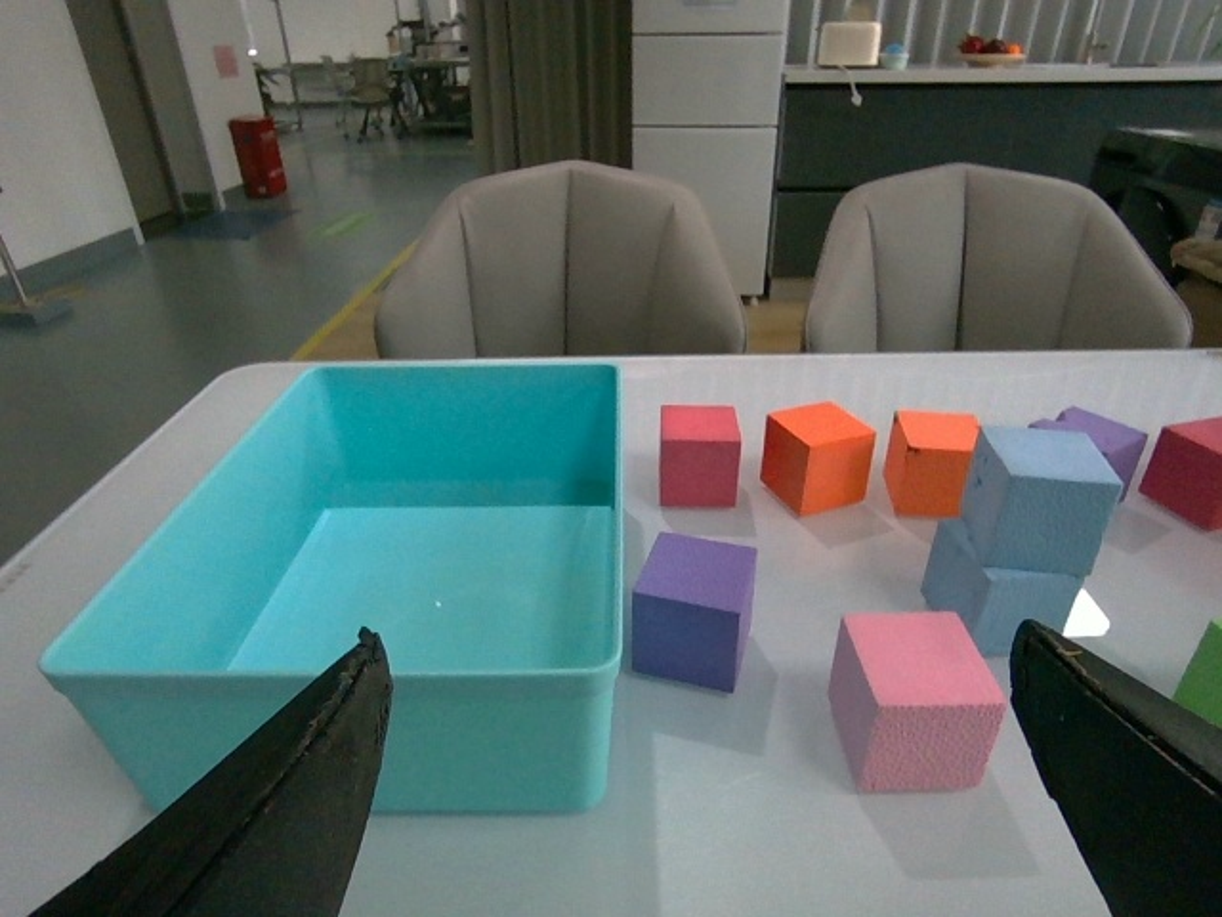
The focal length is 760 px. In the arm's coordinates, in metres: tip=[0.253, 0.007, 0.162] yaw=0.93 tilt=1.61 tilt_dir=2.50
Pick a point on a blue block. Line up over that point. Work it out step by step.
Blue block: pixel (1041, 491)
Where the gripper would land: below the image
Gap right in the image ≈ 0.220 m
Gap up in the image ≈ 0.262 m
Image right, in the arm's axes = (cos(yaw), sin(yaw)) = (cos(0.93), sin(0.93)) = (0.598, 0.802)
Image up, in the arm's axes = (-sin(yaw), cos(yaw)) = (-0.802, 0.598)
Move = gap right * image right + gap up * image up = 0.220 * (0.598, 0.802) + 0.262 * (-0.802, 0.598) = (-0.079, 0.333) m
Goal = tip + move = (0.253, 0.007) + (-0.079, 0.333) = (0.174, 0.340) m
Length of the move = sqrt((-0.079)^2 + 0.333^2) = 0.342 m
Lined up to begin with (within 0.02 m)? 0.342 >= 0.02, so no
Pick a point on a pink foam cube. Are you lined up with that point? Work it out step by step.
Pink foam cube: pixel (919, 702)
Where the gripper would land: below the image
Gap right in the image ≈ 0.135 m
Gap up in the image ≈ 0.170 m
Image right, in the arm's axes = (cos(yaw), sin(yaw)) = (cos(0.93), sin(0.93)) = (0.598, 0.802)
Image up, in the arm's axes = (-sin(yaw), cos(yaw)) = (-0.802, 0.598)
Move = gap right * image right + gap up * image up = 0.135 * (0.598, 0.802) + 0.170 * (-0.802, 0.598) = (-0.056, 0.210) m
Goal = tip + move = (0.253, 0.007) + (-0.056, 0.210) = (0.197, 0.217) m
Length of the move = sqrt((-0.056)^2 + 0.210^2) = 0.217 m
Lined up (within 0.02 m)? 0.217 >= 0.02, so no
